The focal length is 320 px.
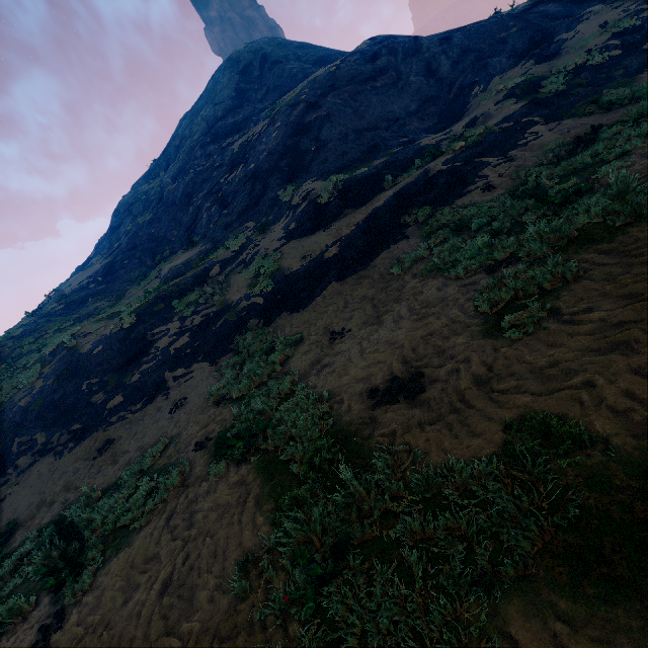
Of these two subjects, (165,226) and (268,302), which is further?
(165,226)

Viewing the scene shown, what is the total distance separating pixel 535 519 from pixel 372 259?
29.9 feet

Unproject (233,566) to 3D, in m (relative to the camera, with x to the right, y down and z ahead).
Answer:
(-0.98, 2.62, 3.50)

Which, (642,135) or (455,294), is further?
(642,135)

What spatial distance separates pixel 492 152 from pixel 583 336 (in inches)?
429

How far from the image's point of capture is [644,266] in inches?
150

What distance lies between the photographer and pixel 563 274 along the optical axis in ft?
15.0

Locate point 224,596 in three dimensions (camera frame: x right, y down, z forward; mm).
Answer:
(-1002, 2742, 3256)

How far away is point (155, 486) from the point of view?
6.24 metres

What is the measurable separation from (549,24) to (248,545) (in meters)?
27.1

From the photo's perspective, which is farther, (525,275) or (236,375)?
(236,375)

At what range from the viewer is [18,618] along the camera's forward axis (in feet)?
16.3

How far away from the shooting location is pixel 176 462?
6836mm

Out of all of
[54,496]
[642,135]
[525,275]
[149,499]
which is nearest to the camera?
[525,275]

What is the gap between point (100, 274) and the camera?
25.2 metres

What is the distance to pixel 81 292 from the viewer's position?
2412 centimetres

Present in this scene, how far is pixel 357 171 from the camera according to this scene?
14.5m

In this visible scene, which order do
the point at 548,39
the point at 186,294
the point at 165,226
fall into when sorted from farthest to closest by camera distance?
1. the point at 165,226
2. the point at 548,39
3. the point at 186,294

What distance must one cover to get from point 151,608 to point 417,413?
3779mm

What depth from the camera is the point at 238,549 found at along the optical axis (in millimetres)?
3699

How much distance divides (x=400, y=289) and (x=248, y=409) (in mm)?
4529

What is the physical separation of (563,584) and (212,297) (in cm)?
1344

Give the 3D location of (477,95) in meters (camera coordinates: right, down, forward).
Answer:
(8.51, -12.67, 17.98)
